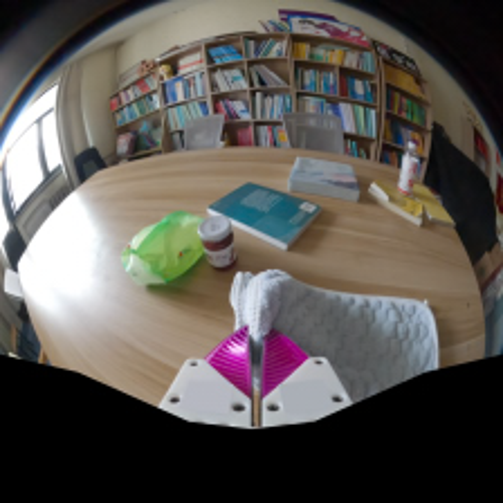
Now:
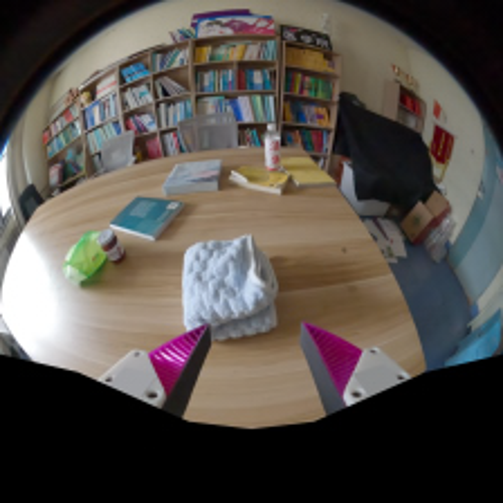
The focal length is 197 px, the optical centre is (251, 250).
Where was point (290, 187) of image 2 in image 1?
[424, 220]
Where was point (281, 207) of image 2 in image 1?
[424, 243]
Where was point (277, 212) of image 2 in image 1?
[422, 248]
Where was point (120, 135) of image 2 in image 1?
[207, 117]
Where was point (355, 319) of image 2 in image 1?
hidden
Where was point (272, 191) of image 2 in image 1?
[413, 221]
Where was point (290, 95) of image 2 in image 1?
[391, 113]
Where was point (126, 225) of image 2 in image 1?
[238, 217]
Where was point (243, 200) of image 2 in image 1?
[388, 224]
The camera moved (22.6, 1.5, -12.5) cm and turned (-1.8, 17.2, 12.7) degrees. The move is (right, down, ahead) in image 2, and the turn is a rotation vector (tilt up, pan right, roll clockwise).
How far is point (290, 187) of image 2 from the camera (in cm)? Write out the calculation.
Match in image 1: (424, 220)
Lens distortion: too large to triangulate
Depth ≈ 70.0 cm
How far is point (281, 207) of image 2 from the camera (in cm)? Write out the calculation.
Match in image 1: (424, 243)
Lens distortion: too large to triangulate
Depth ≈ 61.1 cm
